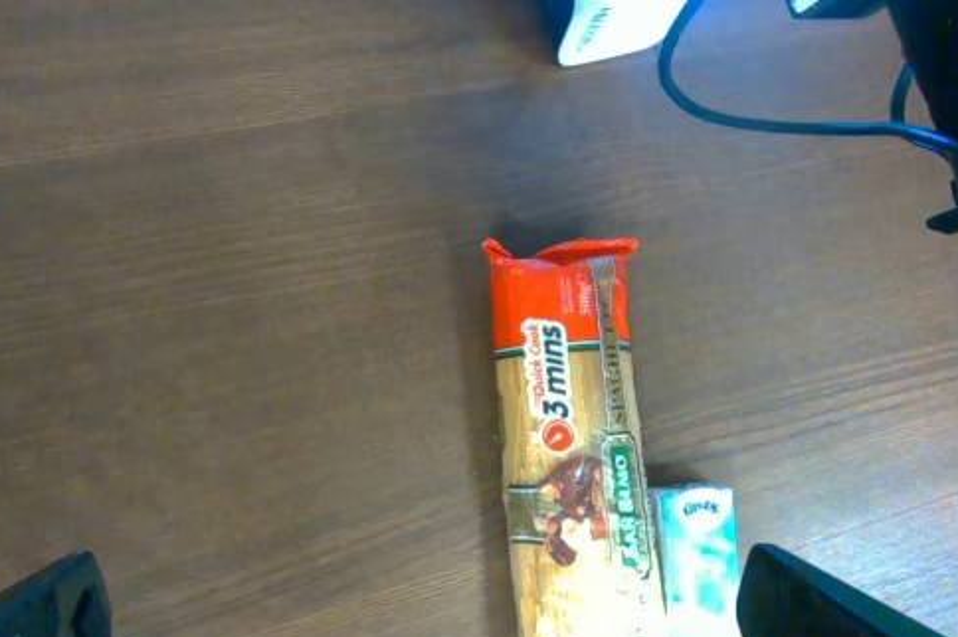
How long is a straight line from the fingertips to the long package at (x=576, y=497), in m?

0.273 metres

